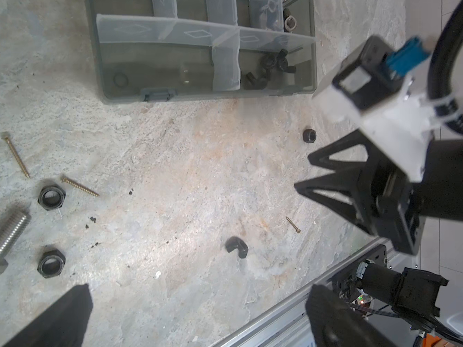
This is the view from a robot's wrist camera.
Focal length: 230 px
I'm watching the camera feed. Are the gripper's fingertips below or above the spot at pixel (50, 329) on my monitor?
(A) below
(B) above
B
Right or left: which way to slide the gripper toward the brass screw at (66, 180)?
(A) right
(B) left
B
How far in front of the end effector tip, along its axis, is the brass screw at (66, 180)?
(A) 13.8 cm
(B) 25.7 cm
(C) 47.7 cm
A
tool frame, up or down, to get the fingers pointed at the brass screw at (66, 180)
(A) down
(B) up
A
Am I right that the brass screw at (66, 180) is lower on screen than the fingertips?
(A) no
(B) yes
A
